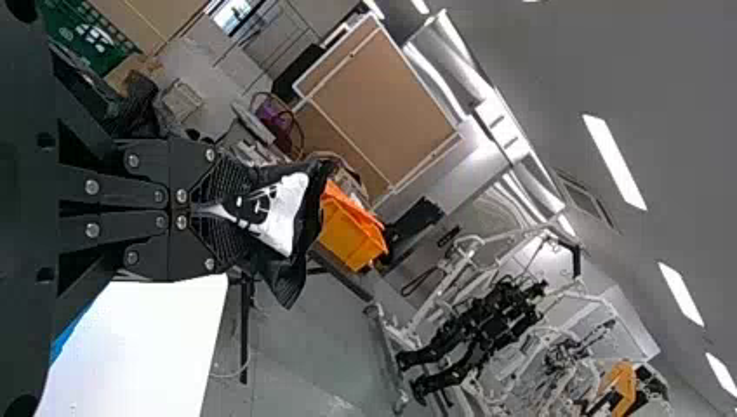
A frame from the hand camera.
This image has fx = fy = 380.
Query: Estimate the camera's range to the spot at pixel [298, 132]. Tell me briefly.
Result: The spot at pixel [298, 132] sits about 3.25 meters away.
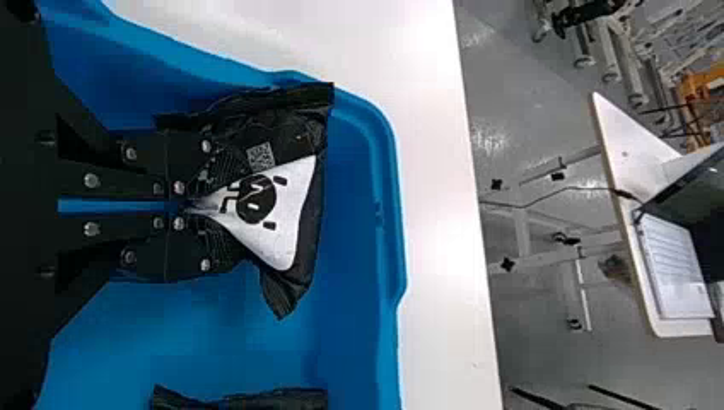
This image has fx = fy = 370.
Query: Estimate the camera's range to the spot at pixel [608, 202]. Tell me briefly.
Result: The spot at pixel [608, 202] sits about 2.68 meters away.
